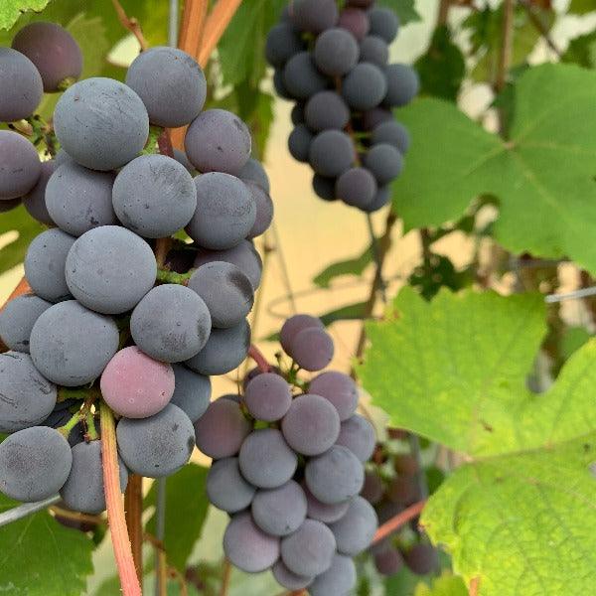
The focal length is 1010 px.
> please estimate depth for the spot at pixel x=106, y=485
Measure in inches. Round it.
9 in
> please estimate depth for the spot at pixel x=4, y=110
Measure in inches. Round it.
10 in
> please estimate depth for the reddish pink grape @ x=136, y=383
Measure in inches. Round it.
9 in
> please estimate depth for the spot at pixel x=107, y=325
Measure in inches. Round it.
9 in
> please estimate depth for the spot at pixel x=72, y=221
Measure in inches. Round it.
9 in
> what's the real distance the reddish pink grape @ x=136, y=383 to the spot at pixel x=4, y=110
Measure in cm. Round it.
8 cm
